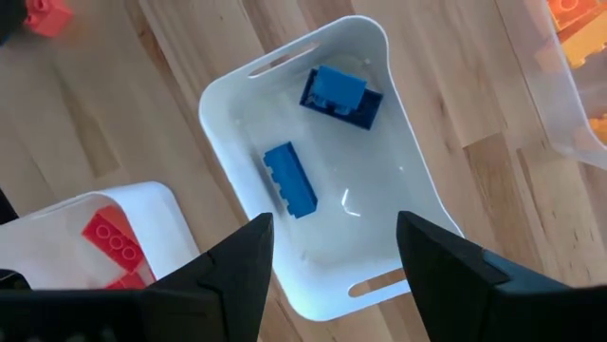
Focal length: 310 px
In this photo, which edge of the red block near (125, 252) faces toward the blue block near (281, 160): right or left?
right
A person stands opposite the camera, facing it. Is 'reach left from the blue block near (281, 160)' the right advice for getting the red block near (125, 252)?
no
